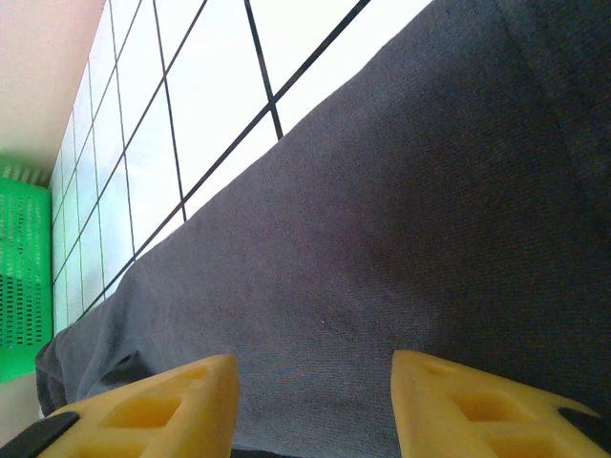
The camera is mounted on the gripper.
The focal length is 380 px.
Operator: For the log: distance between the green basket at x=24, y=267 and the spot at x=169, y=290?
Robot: ~518mm.
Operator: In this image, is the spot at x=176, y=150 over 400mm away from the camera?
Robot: Nope.
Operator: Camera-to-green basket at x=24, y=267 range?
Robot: ~586mm.
